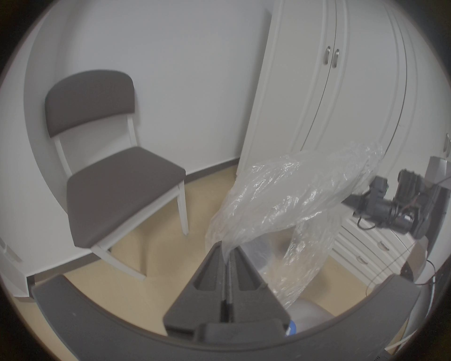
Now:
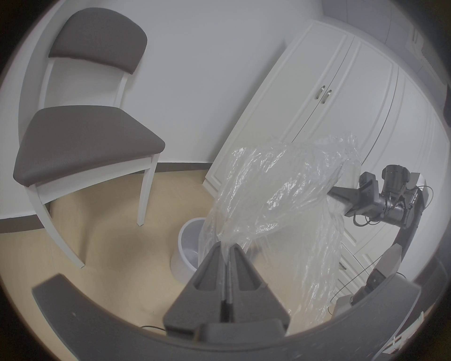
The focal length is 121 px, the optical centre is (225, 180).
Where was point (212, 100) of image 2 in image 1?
[219, 100]
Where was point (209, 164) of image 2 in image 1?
[237, 159]
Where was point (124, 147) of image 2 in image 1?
[151, 191]
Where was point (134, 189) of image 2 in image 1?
[175, 203]
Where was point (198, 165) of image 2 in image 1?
[227, 163]
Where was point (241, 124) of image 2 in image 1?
[255, 114]
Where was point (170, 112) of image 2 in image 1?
[184, 128]
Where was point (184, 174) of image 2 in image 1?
[216, 176]
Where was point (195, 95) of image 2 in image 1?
[200, 102]
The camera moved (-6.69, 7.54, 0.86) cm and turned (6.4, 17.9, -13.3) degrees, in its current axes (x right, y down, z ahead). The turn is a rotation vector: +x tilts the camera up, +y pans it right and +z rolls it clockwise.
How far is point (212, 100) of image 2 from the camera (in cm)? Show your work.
Match in image 1: (219, 100)
Lens distortion: too large to triangulate
Depth by eye ≈ 78.4 cm
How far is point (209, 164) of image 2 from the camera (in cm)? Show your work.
Match in image 1: (237, 159)
Lens distortion: small
Corrected for the turn = (237, 159) rotated by (-6.4, -17.9, 13.3) degrees = (202, 171)
Parallax in x = 202 − 209 = -7 px, too small to triangulate
Depth by eye ≈ 133.8 cm
